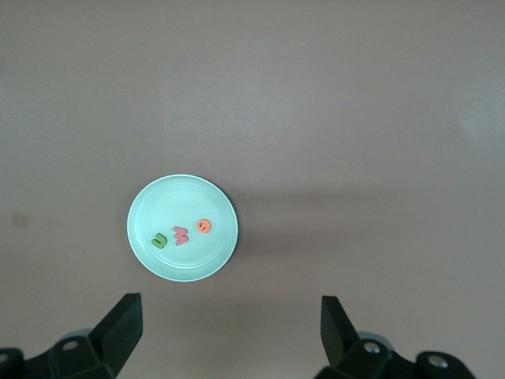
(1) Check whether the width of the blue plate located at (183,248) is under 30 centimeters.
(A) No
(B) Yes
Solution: B
